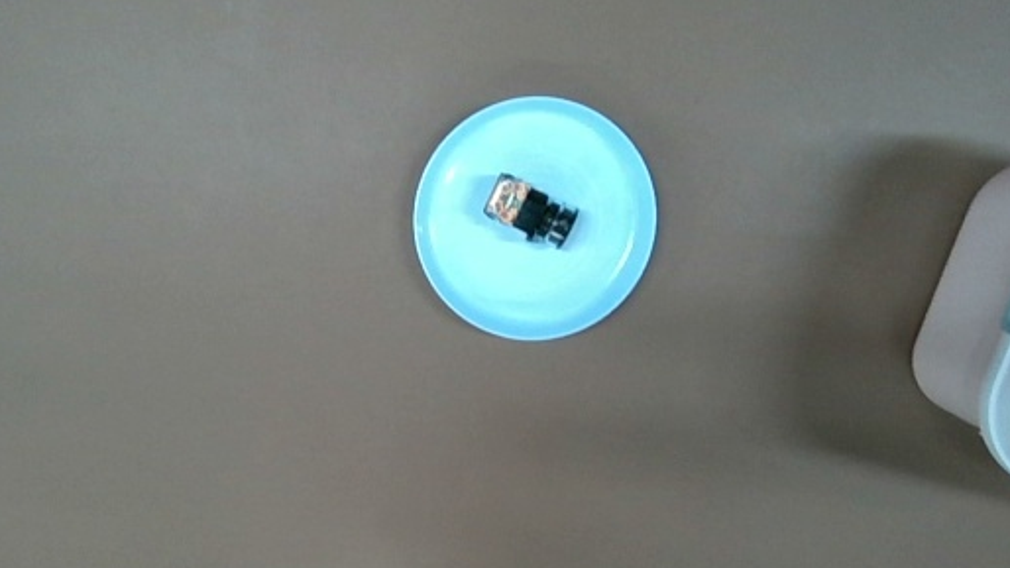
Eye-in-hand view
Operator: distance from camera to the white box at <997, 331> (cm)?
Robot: 47.6 cm
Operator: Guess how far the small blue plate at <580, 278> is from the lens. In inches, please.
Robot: 23.9 in
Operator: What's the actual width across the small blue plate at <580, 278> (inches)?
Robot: 7.4 in
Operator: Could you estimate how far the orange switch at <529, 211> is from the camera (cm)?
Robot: 57.0 cm
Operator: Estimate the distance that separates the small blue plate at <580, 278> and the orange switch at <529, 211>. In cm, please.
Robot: 7.4 cm
